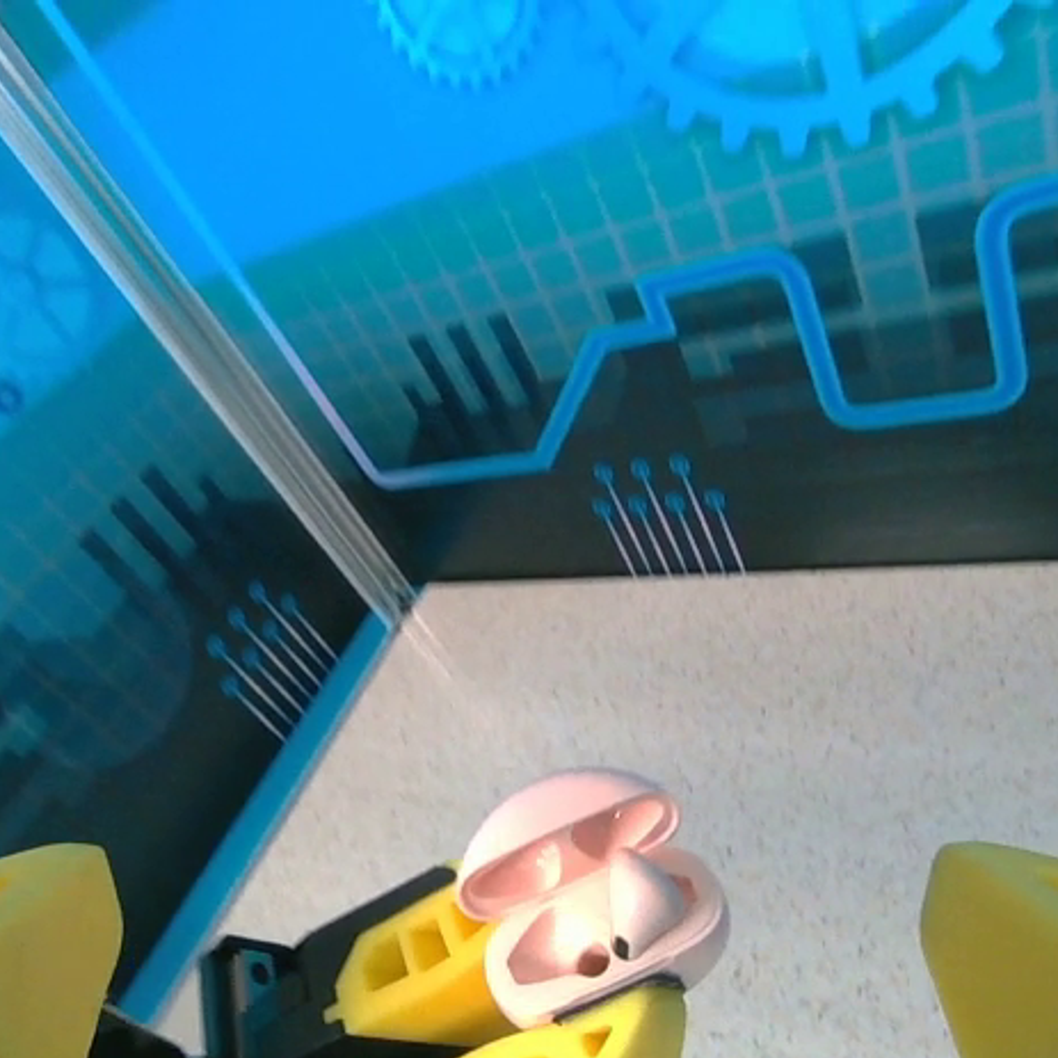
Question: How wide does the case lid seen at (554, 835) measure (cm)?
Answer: 2.1 cm.

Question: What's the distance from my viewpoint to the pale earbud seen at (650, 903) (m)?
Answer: 0.165 m.

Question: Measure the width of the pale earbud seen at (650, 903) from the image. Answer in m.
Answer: 0.014 m.

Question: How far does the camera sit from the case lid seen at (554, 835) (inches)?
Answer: 7.0 in.

